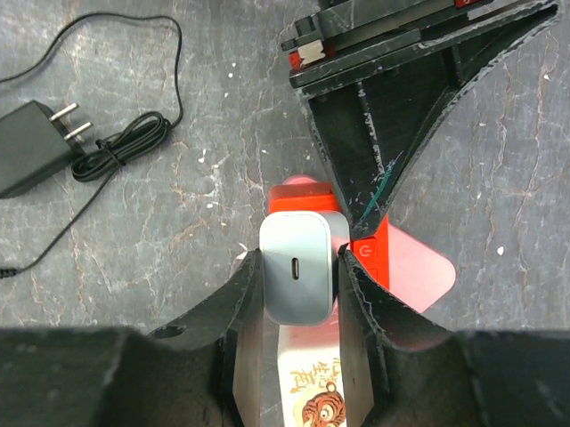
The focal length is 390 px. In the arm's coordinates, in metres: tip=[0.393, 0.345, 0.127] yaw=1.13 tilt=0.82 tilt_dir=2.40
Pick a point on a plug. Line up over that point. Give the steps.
Plug: pixel (22, 147)
Going straight down, the gripper lands at: (304, 257)
Error right in the image ≈ -0.127 m
Error up in the image ≈ 0.046 m
Image right, in the arm's axes = (cos(yaw), sin(yaw)) = (cos(1.13), sin(1.13)) = (0.427, 0.904)
Image up, in the arm's axes = (-sin(yaw), cos(yaw)) = (-0.904, 0.427)
Move = error right * image right + error up * image up = -0.127 * (0.427, 0.904) + 0.046 * (-0.904, 0.427) = (-0.096, -0.095) m
New position = tip + move = (0.393, 0.345) + (-0.096, -0.095) = (0.297, 0.250) m
Length of the move = sqrt((-0.096)^2 + (-0.095)^2) = 0.135 m
Lined up already (within 0.02 m)? 0.135 >= 0.02, so no
